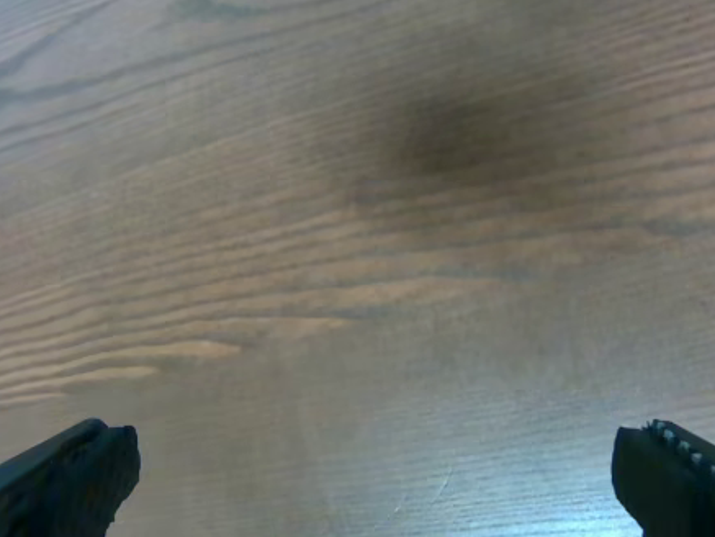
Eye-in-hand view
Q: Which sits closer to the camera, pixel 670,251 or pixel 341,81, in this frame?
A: That would be pixel 670,251.
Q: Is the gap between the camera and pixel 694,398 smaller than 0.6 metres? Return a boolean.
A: true
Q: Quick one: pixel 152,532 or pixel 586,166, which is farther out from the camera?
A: It's pixel 152,532.
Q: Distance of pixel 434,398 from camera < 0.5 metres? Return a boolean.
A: true
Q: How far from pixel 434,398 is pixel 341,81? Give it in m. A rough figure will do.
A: Straight line: 0.20 metres.
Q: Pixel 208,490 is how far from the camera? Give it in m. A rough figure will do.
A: Its depth is about 0.32 metres.
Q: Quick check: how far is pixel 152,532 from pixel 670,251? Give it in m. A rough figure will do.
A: The distance is about 0.34 metres.
